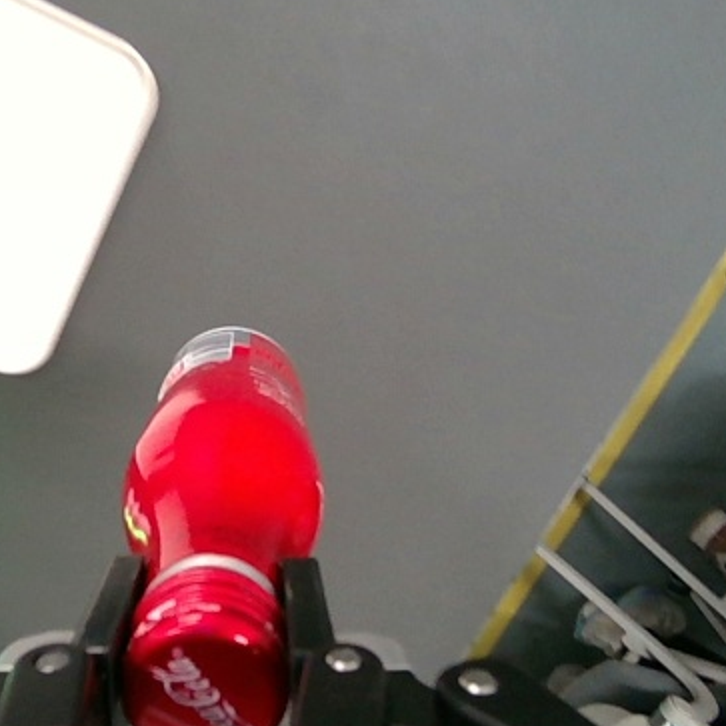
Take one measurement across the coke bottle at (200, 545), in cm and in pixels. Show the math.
Actual size ~ 4.1 cm
Edge pixels: (131, 545), (315, 545)
Size in the image = 315 - 131 = 184 px
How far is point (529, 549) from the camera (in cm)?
72.3
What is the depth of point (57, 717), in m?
0.096
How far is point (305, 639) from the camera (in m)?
0.117
